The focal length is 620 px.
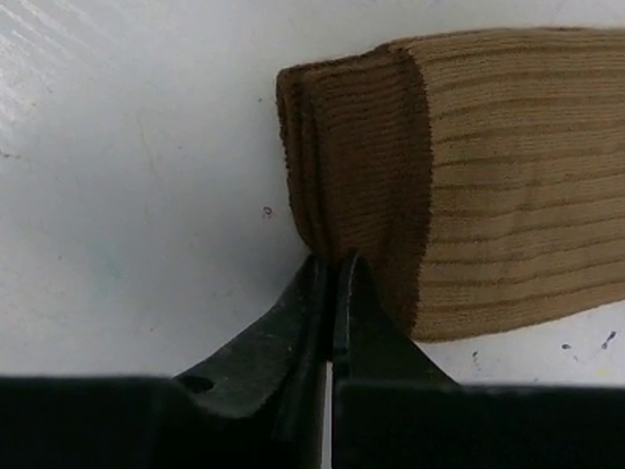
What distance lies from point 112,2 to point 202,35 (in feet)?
0.061

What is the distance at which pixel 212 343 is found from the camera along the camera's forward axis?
153 mm

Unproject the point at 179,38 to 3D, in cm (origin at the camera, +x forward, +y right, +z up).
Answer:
(12.9, -2.8, 4.1)

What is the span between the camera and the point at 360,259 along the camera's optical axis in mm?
144

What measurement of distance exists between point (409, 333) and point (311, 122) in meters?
0.061

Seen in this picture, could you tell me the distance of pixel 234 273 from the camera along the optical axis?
0.149 metres

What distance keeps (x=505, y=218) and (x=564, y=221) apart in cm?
1.9

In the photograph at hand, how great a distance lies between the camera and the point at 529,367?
181mm

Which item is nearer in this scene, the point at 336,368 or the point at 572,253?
the point at 336,368

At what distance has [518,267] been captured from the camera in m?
0.164

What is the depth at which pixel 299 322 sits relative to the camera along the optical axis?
10.2 cm

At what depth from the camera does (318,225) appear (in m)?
0.147

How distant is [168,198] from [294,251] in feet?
0.106

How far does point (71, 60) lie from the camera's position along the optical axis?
0.413 ft

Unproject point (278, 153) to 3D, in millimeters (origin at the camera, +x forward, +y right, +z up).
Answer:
(142, -8, 19)

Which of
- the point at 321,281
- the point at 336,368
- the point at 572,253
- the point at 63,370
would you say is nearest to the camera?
the point at 336,368

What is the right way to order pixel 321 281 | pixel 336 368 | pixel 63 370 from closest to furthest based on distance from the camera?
pixel 336 368, pixel 321 281, pixel 63 370

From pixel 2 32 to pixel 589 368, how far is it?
17.9 cm

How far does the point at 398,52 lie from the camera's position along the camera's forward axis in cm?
13.9

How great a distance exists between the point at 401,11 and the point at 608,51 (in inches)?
2.27

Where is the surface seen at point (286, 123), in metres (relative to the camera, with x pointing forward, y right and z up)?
(0.139, -0.006, 0.025)

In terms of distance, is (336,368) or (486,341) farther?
(486,341)

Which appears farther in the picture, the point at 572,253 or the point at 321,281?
the point at 572,253
